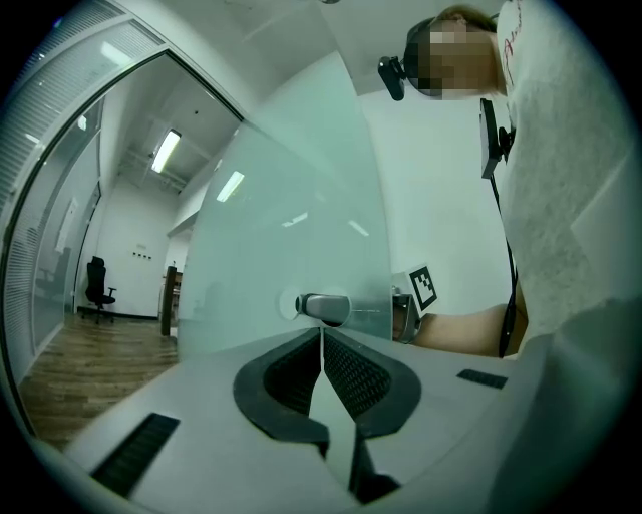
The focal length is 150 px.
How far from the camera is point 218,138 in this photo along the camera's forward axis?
6.612ft

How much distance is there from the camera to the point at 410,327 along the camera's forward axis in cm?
15.4

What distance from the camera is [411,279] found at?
0.17 metres

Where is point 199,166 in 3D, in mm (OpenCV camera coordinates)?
(-2606, -1906, 2437)

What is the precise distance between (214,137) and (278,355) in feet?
11.38

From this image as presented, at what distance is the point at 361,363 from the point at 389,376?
0.02 meters

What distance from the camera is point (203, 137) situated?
1903 millimetres

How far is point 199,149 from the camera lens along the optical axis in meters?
2.08

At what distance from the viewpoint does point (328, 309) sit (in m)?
0.15

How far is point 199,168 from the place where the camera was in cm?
248.1

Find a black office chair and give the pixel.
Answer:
(96, 288)

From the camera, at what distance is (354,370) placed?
7.3 cm

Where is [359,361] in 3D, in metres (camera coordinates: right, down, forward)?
(0.021, 0.058, 0.071)

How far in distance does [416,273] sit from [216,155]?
359.2cm
